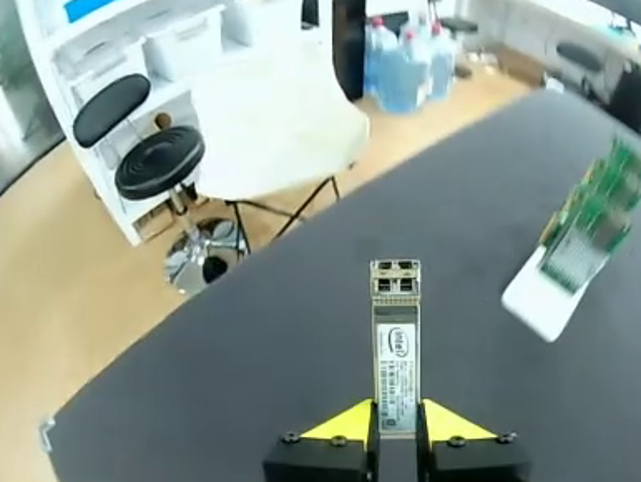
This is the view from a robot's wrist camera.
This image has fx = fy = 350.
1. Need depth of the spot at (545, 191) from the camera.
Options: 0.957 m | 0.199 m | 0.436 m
0.436 m
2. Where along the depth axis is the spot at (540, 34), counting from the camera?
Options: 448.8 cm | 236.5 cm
236.5 cm
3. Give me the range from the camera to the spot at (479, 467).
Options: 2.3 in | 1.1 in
2.3 in
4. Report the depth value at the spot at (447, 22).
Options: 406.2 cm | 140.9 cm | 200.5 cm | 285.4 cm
200.5 cm
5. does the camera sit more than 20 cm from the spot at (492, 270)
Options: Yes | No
Yes
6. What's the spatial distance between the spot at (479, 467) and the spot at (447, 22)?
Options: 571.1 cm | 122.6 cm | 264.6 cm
264.6 cm
